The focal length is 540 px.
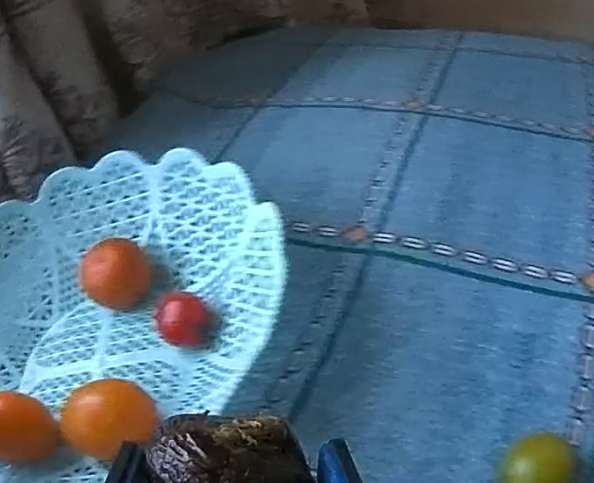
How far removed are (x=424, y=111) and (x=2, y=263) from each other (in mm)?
290

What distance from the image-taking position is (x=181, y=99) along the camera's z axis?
1.417 ft

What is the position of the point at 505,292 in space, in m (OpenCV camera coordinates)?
(0.100, 0.022, 0.245)

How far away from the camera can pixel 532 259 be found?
25.6 cm

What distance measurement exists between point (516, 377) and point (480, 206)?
10.5 cm

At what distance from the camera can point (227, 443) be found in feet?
0.339

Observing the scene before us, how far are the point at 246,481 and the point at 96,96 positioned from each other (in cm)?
38.3

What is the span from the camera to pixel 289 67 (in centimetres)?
45.8

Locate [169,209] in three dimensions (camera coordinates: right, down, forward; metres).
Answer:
(-0.071, -0.019, 0.298)

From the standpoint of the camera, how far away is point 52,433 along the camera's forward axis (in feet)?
0.703

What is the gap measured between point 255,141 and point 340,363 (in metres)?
0.191

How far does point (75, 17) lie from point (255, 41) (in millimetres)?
195

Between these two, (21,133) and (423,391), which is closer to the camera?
(423,391)

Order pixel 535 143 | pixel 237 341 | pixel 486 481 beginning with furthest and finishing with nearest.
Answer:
pixel 535 143, pixel 237 341, pixel 486 481

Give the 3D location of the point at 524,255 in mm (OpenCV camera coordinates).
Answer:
(116, 4, 258)

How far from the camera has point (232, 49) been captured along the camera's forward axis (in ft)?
1.643

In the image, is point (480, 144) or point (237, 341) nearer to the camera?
point (237, 341)

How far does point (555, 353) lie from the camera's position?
21.7 cm

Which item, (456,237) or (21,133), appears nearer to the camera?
(456,237)

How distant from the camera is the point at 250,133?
1.248ft

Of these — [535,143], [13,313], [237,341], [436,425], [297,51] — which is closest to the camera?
[436,425]

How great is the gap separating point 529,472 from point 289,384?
0.365 ft

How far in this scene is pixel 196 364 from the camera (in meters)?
0.248
